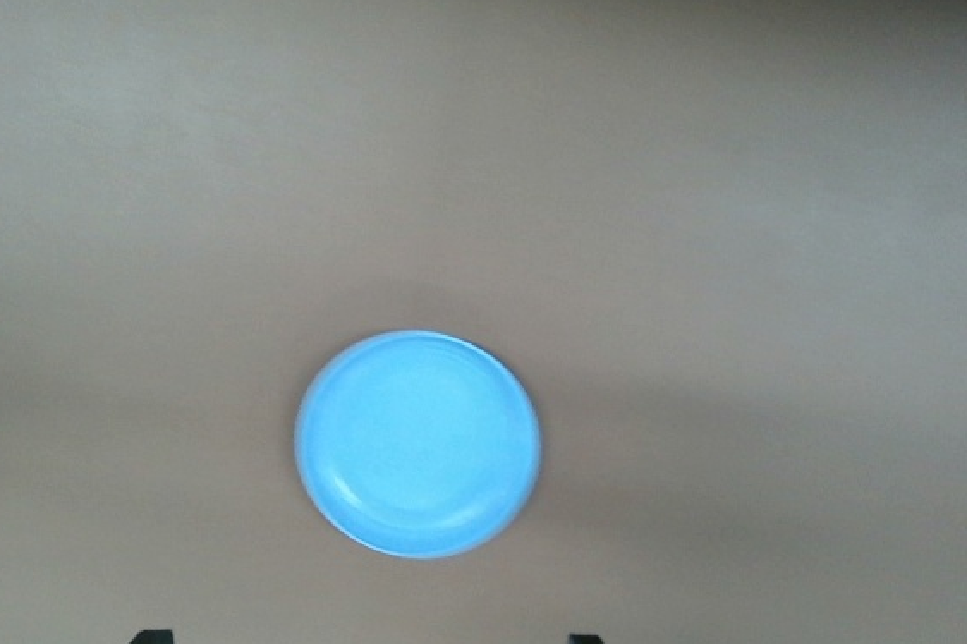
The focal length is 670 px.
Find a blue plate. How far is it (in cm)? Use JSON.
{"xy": [414, 430], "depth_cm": 57.0}
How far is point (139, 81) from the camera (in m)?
0.518
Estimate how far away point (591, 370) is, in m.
0.560
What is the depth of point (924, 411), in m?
0.558
